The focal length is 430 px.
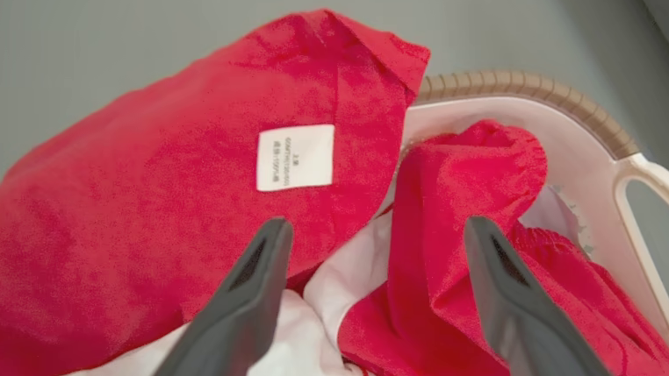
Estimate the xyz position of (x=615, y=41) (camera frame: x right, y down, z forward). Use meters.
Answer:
(0.249, -0.131, 0.359)

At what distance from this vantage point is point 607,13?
0.369 meters

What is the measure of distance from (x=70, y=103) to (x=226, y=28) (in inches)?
4.85

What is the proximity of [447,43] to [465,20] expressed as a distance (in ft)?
0.093

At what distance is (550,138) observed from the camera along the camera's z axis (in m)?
0.187

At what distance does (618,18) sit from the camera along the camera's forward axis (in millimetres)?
370

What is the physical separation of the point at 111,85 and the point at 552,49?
34.4 cm

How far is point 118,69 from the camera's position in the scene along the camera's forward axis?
320 mm

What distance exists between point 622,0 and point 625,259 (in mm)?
324

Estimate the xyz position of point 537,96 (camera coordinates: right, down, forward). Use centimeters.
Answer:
(8.7, -3.9, 17.7)

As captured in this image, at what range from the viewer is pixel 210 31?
1.115 feet

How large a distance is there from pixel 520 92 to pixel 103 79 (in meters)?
0.281

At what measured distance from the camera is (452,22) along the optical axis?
352 millimetres

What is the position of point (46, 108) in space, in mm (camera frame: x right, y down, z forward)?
(-195, -54, 304)

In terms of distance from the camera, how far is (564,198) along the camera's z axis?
200mm

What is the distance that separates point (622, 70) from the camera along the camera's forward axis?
13.74 inches

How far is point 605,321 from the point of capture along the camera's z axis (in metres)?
0.150
